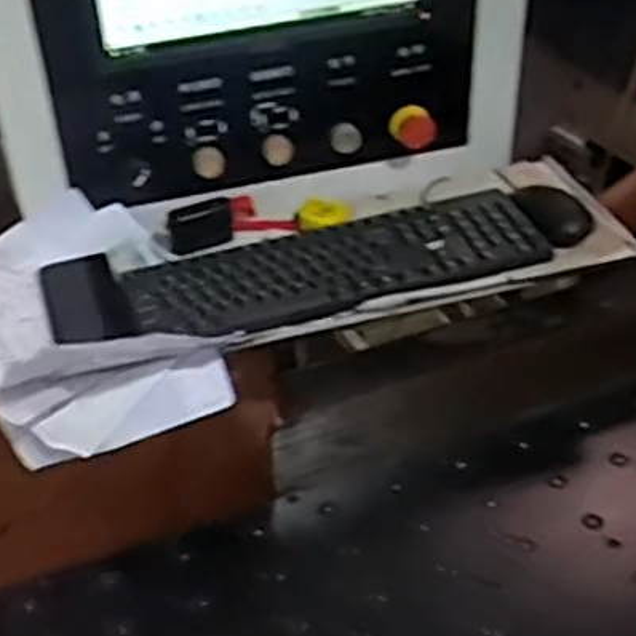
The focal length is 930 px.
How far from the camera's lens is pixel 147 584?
84.3 centimetres

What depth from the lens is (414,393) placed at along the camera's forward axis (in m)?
0.998

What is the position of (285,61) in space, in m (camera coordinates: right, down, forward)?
(-0.037, -0.284, 1.042)

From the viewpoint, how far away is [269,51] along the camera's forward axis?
1035 mm

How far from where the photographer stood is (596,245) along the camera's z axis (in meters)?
1.042

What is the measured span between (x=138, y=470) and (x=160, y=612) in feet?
4.562

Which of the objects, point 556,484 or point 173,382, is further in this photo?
point 556,484

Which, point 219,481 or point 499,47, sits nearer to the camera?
point 499,47

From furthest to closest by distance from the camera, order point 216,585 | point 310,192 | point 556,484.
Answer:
point 310,192, point 556,484, point 216,585

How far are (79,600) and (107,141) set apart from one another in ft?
1.575

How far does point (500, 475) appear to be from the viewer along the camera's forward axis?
3.200 feet

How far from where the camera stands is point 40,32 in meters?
0.909

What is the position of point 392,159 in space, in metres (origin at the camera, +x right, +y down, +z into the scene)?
(0.089, -0.192, 1.142)

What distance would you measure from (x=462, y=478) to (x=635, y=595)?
20.1cm

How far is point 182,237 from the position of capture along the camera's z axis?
1029mm

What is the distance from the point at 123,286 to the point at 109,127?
0.185 meters

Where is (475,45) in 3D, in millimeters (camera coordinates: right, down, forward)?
(177, -308, 1080)

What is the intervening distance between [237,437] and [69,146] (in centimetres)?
124.9

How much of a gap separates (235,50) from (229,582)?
56.6cm

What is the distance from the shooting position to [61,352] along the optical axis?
32.03 inches

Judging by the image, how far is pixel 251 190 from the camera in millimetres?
1060

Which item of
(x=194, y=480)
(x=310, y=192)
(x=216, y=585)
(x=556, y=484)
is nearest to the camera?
(x=216, y=585)

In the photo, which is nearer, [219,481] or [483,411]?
[483,411]
